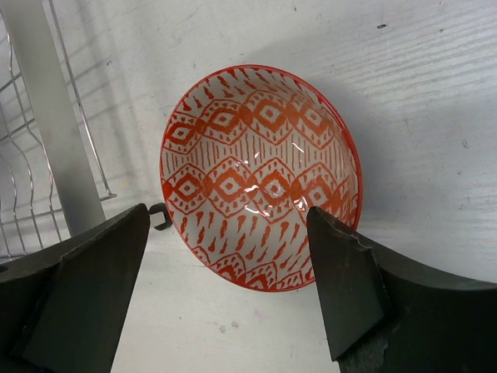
Depth-wise, along the approach, the red-and-white patterned bowl seen at (258, 150) lies in front of the fingers by seven centimetres.
Relative to the gripper, the red-and-white patterned bowl seen at (258, 150) is on the right.
The dish rack seen at (19, 219) is positioned to the gripper's left.
The remaining forward travel before the fingers are even with the dish rack seen at (19, 219) is fifteen centimetres.
